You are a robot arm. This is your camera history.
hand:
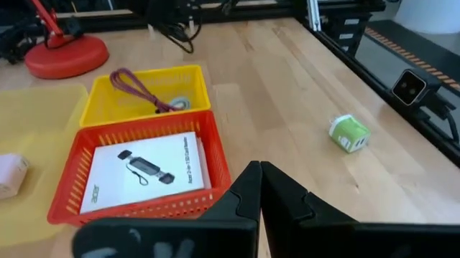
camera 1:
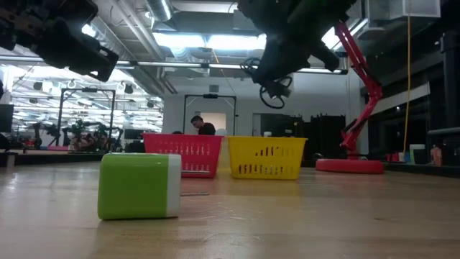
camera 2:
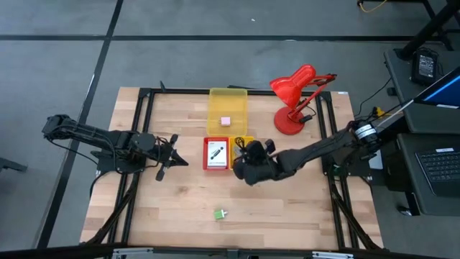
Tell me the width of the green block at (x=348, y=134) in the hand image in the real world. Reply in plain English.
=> It measures about 0.051 meters.
